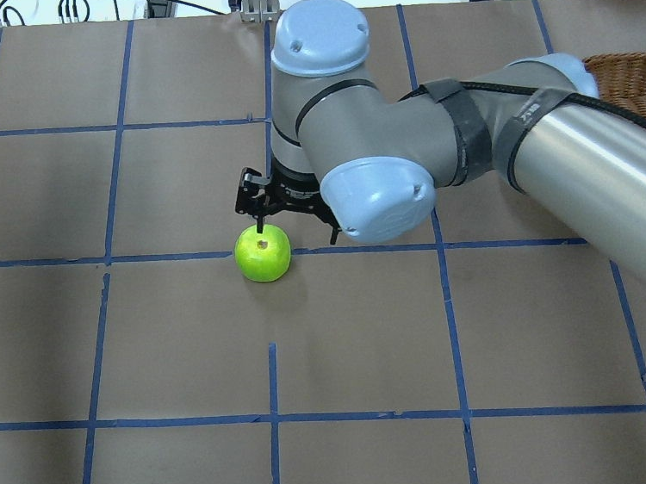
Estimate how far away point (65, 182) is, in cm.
95.3
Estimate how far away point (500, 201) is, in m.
0.896
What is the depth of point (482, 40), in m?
1.033
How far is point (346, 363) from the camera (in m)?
0.808
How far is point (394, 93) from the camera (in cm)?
98.8
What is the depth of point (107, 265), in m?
0.892
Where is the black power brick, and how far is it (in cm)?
(158, 8), 116.8 cm
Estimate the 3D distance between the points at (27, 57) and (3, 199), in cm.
29.5
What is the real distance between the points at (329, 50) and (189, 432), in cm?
52.2
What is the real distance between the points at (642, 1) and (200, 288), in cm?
90.9
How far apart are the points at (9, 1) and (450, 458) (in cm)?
115.3
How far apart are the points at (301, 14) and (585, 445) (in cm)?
62.8
